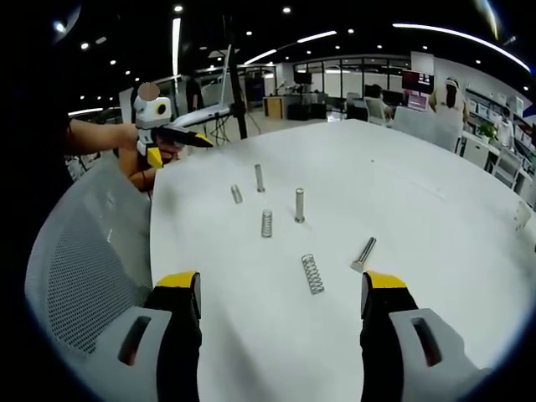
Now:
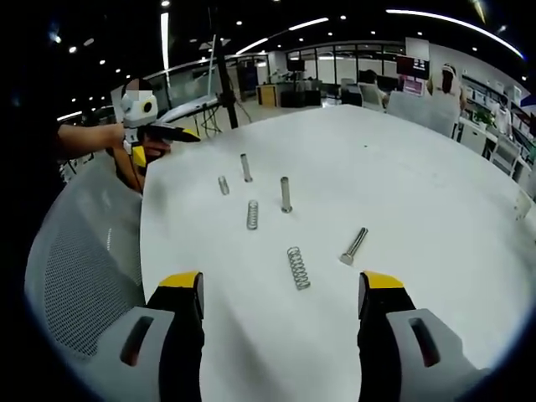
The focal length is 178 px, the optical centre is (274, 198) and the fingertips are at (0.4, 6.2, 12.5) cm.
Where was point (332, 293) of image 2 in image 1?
[343, 298]
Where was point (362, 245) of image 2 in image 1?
[371, 253]
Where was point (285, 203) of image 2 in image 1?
[298, 214]
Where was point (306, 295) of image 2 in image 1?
[319, 299]
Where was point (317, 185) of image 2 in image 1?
[328, 197]
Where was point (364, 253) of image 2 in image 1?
[373, 260]
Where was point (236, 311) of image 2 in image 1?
[247, 315]
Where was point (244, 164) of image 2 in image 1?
[257, 174]
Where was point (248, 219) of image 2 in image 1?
[262, 227]
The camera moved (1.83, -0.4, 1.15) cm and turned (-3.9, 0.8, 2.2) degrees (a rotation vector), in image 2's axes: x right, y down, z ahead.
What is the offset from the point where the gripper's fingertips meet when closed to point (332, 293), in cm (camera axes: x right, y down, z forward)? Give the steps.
In image 1: (343, 298)
Lens distortion: too large to triangulate
Depth by eye ≈ 16.5 cm
Right of the camera ≈ 6.2 cm
Down from the camera ≈ 10.3 cm
From the fingertips = (right, down, depth) − fingertips = (6.2, 10.3, 16.5) − (0.4, 6.2, 12.5) = (5.8, 4.1, 4.0) cm
Would closing now pinch that exact spot? no
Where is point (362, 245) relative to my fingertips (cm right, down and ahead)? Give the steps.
In image 1: (371, 253)
Lens distortion: too large to triangulate
Depth by eye ≈ 20.8 cm
Right of the camera ≈ 11.4 cm
Down from the camera ≈ 6.1 cm
From the fingertips = (right, down, depth) − fingertips = (11.4, 6.1, 20.8) − (0.4, 6.2, 12.5) = (11.0, -0.1, 8.3) cm
Would closing now pinch that exact spot? no
